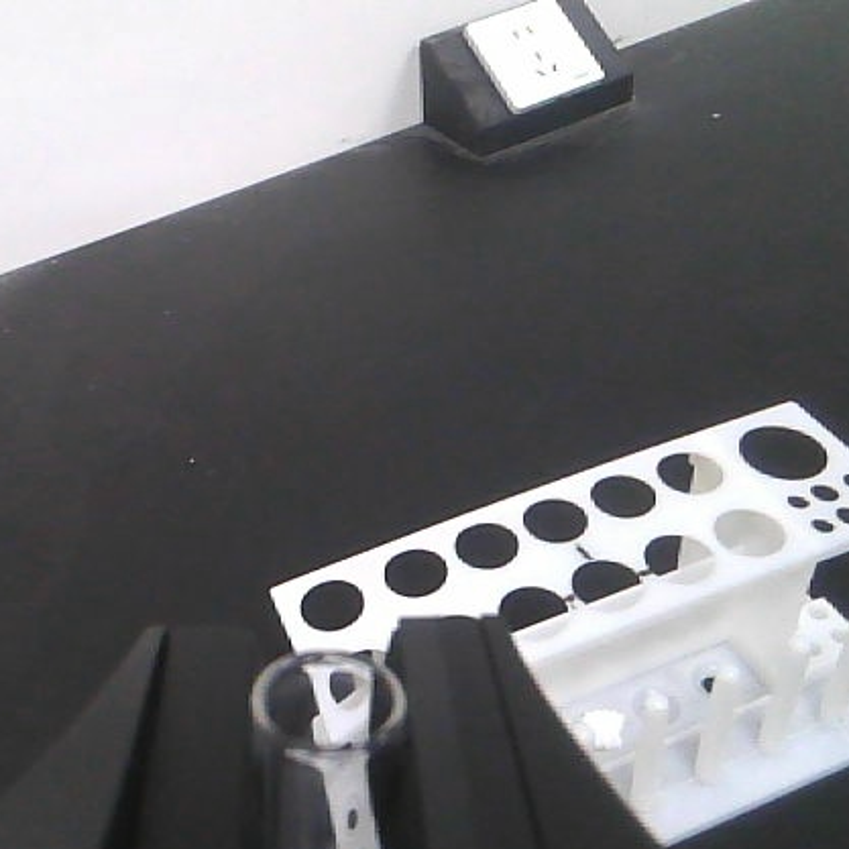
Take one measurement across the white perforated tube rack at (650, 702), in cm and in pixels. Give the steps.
Real span ≈ 14.0 cm
Endpoints: (567, 476), (699, 832)
Apparent span = √((699 - 567)² + (832 - 476)²) = 380 px
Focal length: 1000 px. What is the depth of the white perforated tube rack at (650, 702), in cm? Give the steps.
Distance from the camera = focal length × real span / apparent span = 1000 × 14.0 / 380 = 36.8 cm
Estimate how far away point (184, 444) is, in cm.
57.7
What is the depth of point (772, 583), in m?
0.36
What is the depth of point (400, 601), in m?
0.35
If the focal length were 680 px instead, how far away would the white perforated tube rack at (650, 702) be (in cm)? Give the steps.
Distance from the camera = focal length × real span / apparent span = 680 × 14.0 / 380 = 25.1 cm
